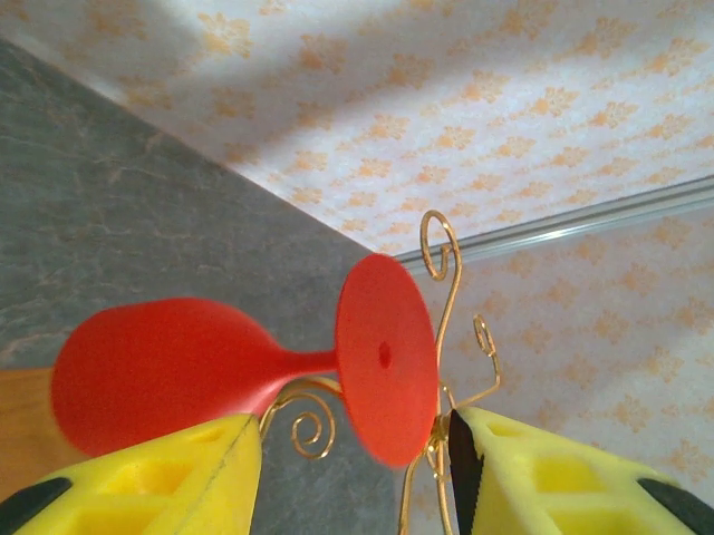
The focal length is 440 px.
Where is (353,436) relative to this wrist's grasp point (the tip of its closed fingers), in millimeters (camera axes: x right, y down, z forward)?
(1, 248, 643)

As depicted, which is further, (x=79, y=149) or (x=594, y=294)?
(x=594, y=294)

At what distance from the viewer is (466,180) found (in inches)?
27.31

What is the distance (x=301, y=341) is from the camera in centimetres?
67.2

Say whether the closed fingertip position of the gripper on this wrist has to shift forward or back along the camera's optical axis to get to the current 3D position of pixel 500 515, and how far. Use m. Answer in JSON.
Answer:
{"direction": "back", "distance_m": 0.031}

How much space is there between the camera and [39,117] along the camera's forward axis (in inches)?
16.07

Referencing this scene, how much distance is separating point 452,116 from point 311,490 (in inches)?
21.37

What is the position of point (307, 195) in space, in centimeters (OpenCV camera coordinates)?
(-7.2, -11.8, 71.2)

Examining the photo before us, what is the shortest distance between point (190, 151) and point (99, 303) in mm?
235

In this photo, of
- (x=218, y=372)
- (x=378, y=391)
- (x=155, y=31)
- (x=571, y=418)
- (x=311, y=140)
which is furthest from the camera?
(x=571, y=418)

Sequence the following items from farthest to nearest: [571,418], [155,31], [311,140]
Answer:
[571,418], [311,140], [155,31]

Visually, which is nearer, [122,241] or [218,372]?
[218,372]

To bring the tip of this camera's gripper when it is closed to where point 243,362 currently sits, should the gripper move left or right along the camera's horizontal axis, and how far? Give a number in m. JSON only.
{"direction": "left", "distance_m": 0.047}

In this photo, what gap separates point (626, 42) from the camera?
1.467 ft

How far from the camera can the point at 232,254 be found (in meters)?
0.586

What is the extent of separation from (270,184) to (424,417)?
21.90 inches

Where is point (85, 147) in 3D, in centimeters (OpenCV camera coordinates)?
(-27.0, -12.3, 44.1)

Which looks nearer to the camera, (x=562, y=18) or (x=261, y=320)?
(x=562, y=18)

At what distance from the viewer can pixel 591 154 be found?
0.637m

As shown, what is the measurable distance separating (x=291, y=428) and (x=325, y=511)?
140mm

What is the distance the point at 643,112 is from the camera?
1.807ft

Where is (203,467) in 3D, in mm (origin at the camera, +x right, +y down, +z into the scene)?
(-23, 31, 68)

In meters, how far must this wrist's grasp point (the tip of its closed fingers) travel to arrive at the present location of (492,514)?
0.034

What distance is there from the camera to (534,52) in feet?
1.490

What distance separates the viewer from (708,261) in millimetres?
704

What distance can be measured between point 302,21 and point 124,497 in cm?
43.2

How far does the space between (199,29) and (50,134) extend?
0.568 ft
